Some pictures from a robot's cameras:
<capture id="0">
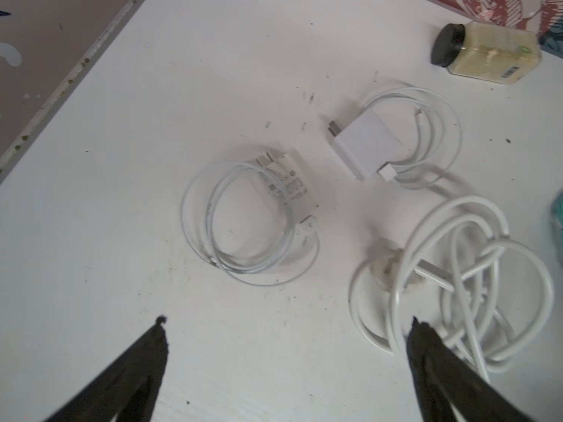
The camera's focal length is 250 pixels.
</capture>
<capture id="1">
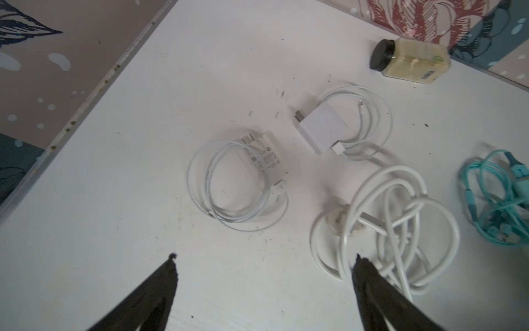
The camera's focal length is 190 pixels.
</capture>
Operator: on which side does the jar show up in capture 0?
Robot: Right
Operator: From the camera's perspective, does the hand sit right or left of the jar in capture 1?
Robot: Left
